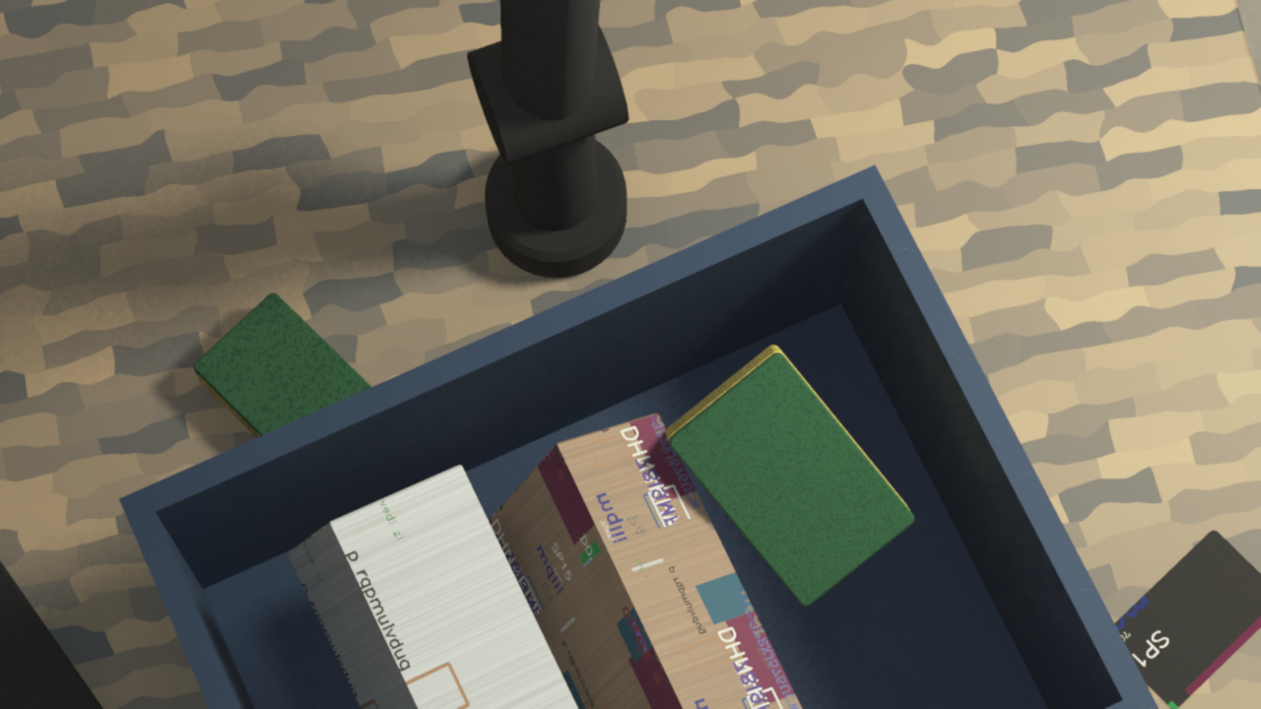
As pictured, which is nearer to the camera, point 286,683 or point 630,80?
point 286,683

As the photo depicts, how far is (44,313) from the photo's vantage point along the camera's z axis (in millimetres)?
1657

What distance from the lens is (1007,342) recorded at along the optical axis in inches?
64.99

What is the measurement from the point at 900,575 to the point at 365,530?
0.333m

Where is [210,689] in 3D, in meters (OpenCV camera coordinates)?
(-0.196, 0.156, 1.424)

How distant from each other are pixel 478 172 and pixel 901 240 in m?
0.292

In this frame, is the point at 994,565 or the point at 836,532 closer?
the point at 836,532

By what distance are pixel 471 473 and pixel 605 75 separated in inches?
10.29

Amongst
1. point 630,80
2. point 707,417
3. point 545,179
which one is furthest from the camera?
point 630,80

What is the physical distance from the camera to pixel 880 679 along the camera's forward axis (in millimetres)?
1594

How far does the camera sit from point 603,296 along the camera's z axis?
148.0cm

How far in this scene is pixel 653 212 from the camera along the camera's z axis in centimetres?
167.3

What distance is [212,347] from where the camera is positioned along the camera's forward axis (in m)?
1.626

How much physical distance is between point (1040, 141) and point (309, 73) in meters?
0.406

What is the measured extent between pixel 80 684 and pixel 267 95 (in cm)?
34.3

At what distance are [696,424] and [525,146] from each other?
159 millimetres

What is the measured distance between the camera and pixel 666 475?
58.13 inches

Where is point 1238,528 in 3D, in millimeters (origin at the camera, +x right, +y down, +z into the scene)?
(322, 92, 1620)

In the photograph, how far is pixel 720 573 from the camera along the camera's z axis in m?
1.464

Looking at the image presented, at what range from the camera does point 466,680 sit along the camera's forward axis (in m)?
1.411

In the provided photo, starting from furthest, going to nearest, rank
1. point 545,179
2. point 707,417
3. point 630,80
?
point 630,80, point 545,179, point 707,417

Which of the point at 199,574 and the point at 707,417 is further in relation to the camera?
the point at 199,574

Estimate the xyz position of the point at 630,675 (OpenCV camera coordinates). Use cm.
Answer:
(0.0, 15.2, 145.4)
